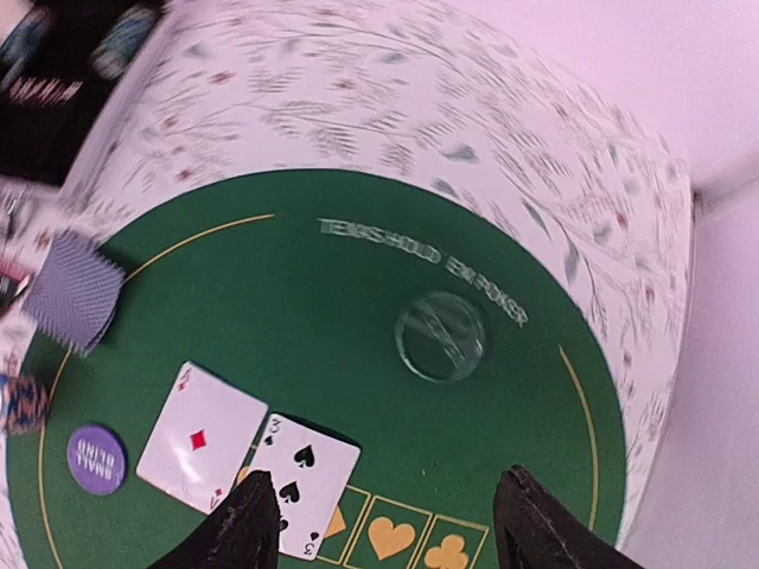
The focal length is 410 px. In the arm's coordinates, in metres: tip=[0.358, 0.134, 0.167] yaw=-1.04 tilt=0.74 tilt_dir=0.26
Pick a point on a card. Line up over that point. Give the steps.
Card: at (209, 421)
Going straight down, the gripper lands at: (327, 431)
Gap right in the image ≈ -0.075 m
Gap up in the image ≈ 0.005 m
Image right, in the arm's axes = (cos(yaw), sin(yaw)) = (cos(-1.04), sin(-1.04)) = (0.506, -0.862)
Image up, in the arm's axes = (-sin(yaw), cos(yaw)) = (0.862, 0.506)
Move = gap right · image right + gap up · image up = -0.075 · (0.506, -0.862) + 0.005 · (0.862, 0.506) = (-0.034, 0.067) m
Goal = tip + move = (0.358, 0.134) + (-0.034, 0.067) = (0.324, 0.201) m
Distance to move = √((-0.034)² + 0.067²) = 0.075 m
Lined up already (within 0.02 m)? 0.075 ≥ 0.02, so no
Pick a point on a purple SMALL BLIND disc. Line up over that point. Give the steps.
Purple SMALL BLIND disc: at (96, 451)
Going straight down, the gripper lands at: (327, 431)
Gap right in the image ≈ -0.157 m
Gap up in the image ≈ -0.023 m
Image right, in the arm's axes = (cos(yaw), sin(yaw)) = (cos(-1.04), sin(-1.04)) = (0.506, -0.862)
Image up, in the arm's axes = (-sin(yaw), cos(yaw)) = (0.862, 0.506)
Move = gap right · image right + gap up · image up = -0.157 · (0.506, -0.862) + (-0.023) · (0.862, 0.506) = (-0.099, 0.124) m
Goal = tip + move = (0.358, 0.134) + (-0.099, 0.124) = (0.259, 0.258) m
Distance to move = √((-0.099)² + 0.124²) = 0.159 m
Lined up already (within 0.02 m)? 0.159 ≥ 0.02, so no
